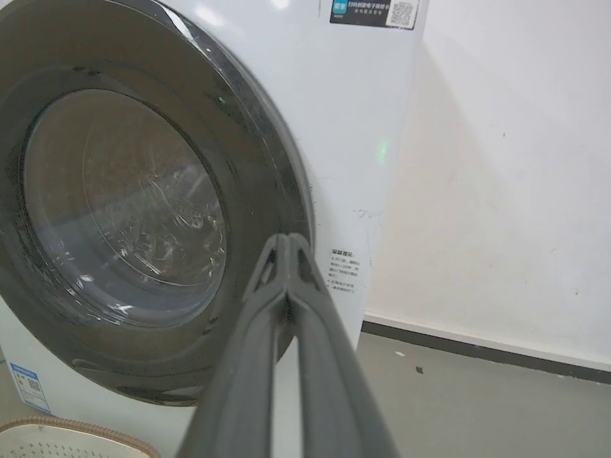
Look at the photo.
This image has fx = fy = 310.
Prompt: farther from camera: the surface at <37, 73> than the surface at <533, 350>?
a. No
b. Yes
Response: a. No

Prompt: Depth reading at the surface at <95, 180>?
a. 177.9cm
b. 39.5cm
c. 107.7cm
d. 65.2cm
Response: b. 39.5cm

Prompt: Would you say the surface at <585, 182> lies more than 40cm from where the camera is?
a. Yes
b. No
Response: a. Yes

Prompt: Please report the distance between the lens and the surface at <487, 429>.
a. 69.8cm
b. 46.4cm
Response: a. 69.8cm

